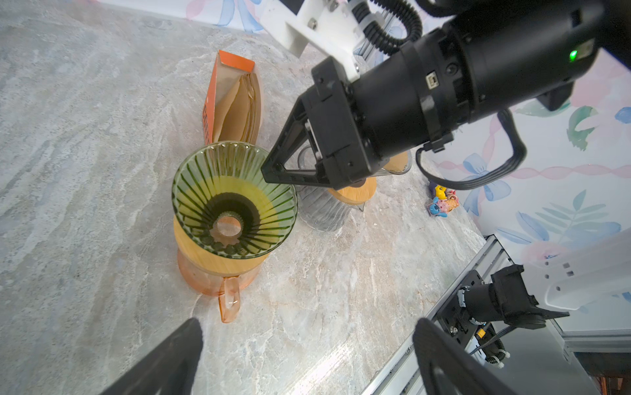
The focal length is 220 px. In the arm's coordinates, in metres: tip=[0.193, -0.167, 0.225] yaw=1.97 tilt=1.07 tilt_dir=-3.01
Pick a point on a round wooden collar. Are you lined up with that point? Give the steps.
Round wooden collar: at (351, 195)
Spot straight below the gripper: (229, 341)
Gap right in the picture ≈ 0.120 m
Gap up in the picture ≈ 0.162 m
Picture right, in the arm's axes = (cos(yaw), sin(yaw)) = (cos(1.97), sin(1.97)) = (-0.389, 0.921)
Picture up, in the arm's axes = (-sin(yaw), cos(yaw)) = (-0.921, -0.389)
Move = gap right × picture right + gap up × picture up = 0.120 × (-0.389, 0.921) + 0.162 × (-0.921, -0.389) = (-0.196, 0.048) m
Target = tip + move = (0.193, -0.167) + (-0.196, 0.048) = (-0.003, -0.119) m
Length of the move = √((-0.196)² + 0.048²) = 0.202 m
Lined up (within 0.02 m)? 0.202 ≥ 0.02, so no
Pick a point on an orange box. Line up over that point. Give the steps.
Orange box: at (231, 113)
Spot straight below the gripper: (229, 341)
Gap right in the picture ≈ -0.055 m
Gap up in the picture ≈ 0.277 m
Picture right, in the arm's axes = (cos(yaw), sin(yaw)) = (cos(1.97), sin(1.97)) = (-0.389, 0.921)
Picture up, in the arm's axes = (-sin(yaw), cos(yaw)) = (-0.921, -0.389)
Move = gap right × picture right + gap up × picture up = -0.055 × (-0.389, 0.921) + 0.277 × (-0.921, -0.389) = (-0.234, -0.158) m
Target = tip + move = (0.193, -0.167) + (-0.234, -0.158) = (-0.041, -0.325) m
Length of the move = √((-0.234)² + (-0.158)²) = 0.282 m
Lined up already (within 0.02 m)? 0.282 ≥ 0.02, so no
